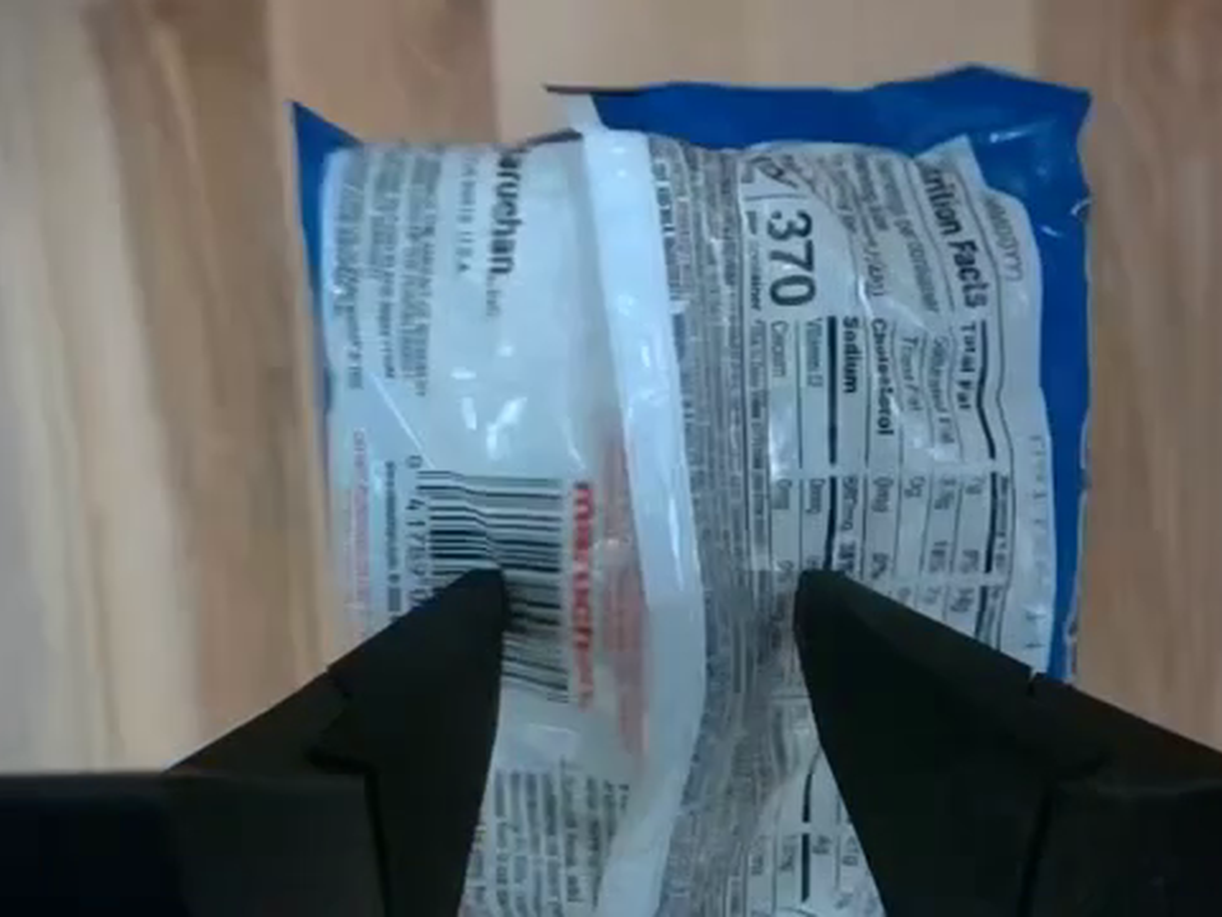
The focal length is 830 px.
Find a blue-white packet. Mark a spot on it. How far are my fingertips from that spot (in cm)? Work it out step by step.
Where the fingertips would meet: at (651, 611), depth ≈ 11.0 cm
Blue-white packet: at (696, 434), depth ≈ 10.3 cm
Forward = object depth − fingertip depth = 10.3 − 11.0 = -0.7 cm
Right of the fingertips ≈ 0.5 cm
Down from the fingertips ≈ -2.3 cm
Total distance = √(forward² + right² + down²) = √((-0.7)² + 0.5² + (-2.3)²) = 2.5 cm
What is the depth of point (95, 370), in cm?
18.3
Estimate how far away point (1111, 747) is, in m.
0.061
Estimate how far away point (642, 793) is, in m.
0.111
